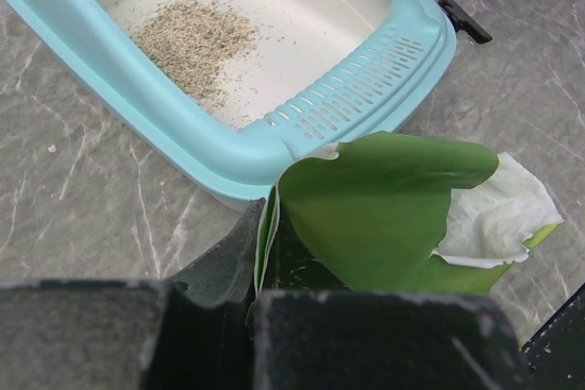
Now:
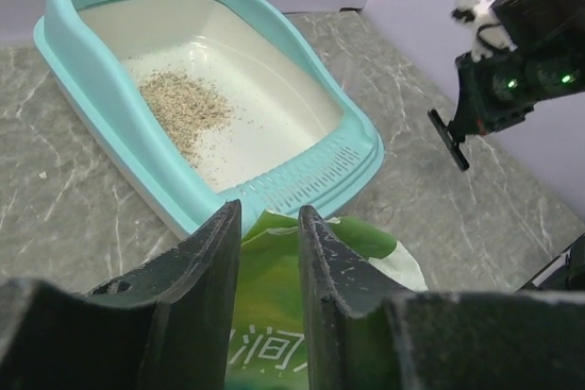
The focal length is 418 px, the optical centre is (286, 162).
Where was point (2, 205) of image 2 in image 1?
[13, 190]
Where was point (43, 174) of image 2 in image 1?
[52, 148]
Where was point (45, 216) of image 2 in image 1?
[59, 194]
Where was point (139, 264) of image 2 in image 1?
[171, 231]
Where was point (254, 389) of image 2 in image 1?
out of view
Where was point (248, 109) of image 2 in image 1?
[275, 25]
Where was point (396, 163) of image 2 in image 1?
[474, 52]
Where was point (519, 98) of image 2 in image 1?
out of view
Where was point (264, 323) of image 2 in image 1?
hidden
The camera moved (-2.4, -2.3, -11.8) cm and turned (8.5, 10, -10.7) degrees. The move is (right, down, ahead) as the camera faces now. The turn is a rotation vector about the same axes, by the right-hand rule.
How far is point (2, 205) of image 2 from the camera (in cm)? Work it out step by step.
In image 1: (13, 190)
Lens distortion: small
With the camera's turn undone = (13, 190) rotated by (-8.5, -10, 10.7) degrees = (-117, 194)
Parallax in x = -117 − 2 = -119 px
Pixels from centre = -117 − 286 = -403 px
Depth = (focal length × move right − pixels from centre × move ahead) ÷ parallax = (418 × (-2.4) − (-403) × (-11.8)) ÷ (-119) = (-1003.2 − 4755.4) ÷ (-119) = -5758.6 ÷ (-119) = 48.4 cm
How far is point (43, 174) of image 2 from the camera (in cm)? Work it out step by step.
In image 1: (52, 148)
Lens distortion: small
With the camera's turn undone = (52, 148) rotated by (-8.5, -10, 10.7) degrees = (-53, 156)
Parallax in x = -53 − 43 = -96 px
Pixels from centre = -53 − 286 = -339 px
Depth = (focal length × move right − pixels from centre × move ahead) ÷ parallax = (418 × (-2.4) − (-339) × (-11.8)) ÷ (-96) = (-1003.2 − 4000.2) ÷ (-96) = -5003.4 ÷ (-96) = 52.1 cm
